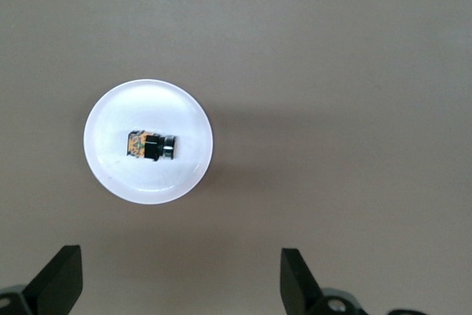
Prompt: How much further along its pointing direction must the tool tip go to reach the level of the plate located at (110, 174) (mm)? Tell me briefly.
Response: 343 mm.

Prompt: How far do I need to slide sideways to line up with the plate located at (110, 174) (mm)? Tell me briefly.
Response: Estimate: 130 mm to the left.

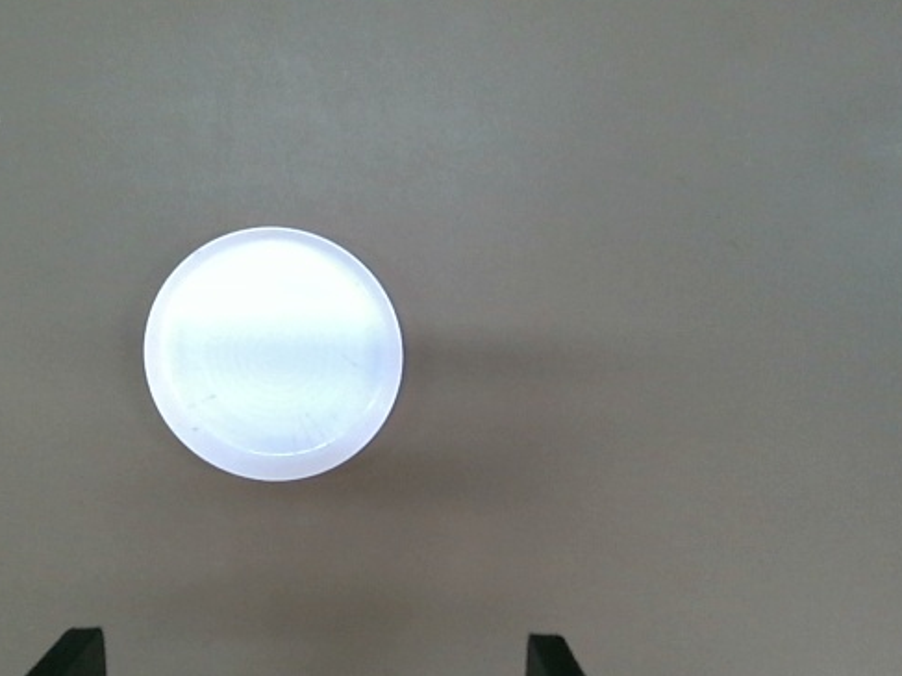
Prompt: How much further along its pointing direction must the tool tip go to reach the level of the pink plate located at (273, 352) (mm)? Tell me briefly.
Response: 369 mm.

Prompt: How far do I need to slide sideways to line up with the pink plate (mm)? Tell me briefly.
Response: Estimate: 56 mm to the left.

